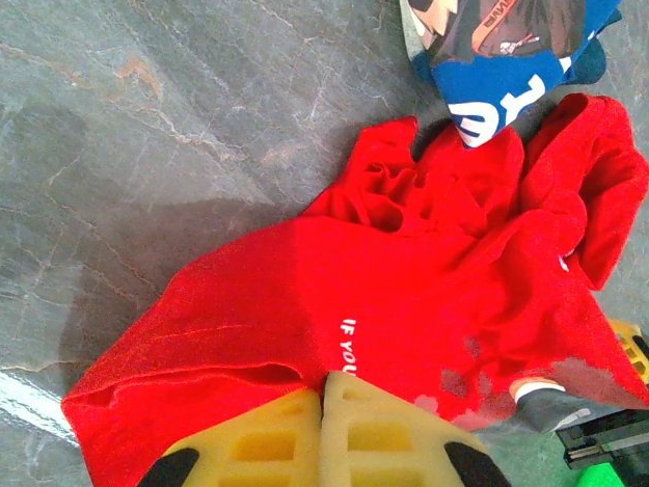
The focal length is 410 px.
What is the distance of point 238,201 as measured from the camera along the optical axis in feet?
0.687

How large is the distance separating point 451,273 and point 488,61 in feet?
0.390

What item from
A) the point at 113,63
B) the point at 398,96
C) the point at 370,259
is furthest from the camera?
the point at 398,96

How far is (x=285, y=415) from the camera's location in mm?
73

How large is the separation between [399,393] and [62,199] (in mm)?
194

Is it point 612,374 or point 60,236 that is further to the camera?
point 612,374

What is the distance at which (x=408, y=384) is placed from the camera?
0.772 feet

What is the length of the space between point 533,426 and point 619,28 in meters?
0.359

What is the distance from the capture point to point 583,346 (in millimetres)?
239

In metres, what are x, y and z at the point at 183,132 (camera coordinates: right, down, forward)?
(-0.065, -0.051, 0.187)

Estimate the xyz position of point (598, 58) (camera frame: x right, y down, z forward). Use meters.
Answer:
(0.212, -0.143, 0.318)

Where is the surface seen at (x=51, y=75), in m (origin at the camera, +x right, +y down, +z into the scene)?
(-0.106, -0.065, 0.155)

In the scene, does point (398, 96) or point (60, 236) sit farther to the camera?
point (398, 96)

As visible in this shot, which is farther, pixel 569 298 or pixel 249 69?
pixel 569 298

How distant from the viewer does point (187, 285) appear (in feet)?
0.591

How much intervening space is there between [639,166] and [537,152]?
10.8 centimetres

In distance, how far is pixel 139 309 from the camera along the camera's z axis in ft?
0.635

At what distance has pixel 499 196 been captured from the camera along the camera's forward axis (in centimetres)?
27.9

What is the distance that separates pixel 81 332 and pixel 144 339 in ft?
0.137

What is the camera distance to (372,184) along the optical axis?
0.745ft

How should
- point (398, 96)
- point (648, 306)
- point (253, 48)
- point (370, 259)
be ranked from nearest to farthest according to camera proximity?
point (253, 48) → point (370, 259) → point (398, 96) → point (648, 306)

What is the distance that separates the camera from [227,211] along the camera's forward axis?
207mm

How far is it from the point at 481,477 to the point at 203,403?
6.73 inches
